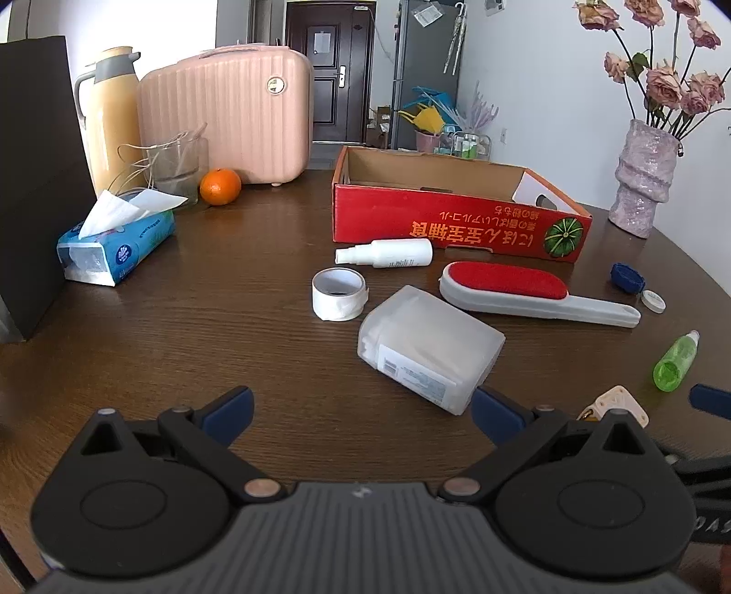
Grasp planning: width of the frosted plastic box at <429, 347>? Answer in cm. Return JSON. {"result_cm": 8.7}
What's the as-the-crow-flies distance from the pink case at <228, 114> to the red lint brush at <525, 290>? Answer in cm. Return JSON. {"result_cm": 48.4}
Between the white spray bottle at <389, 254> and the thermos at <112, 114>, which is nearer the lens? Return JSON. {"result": "white spray bottle"}
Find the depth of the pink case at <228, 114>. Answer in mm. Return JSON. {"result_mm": 445}
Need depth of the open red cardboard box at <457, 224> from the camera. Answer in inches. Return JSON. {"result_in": 14.4}
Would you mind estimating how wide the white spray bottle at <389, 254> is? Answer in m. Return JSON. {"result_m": 0.028}
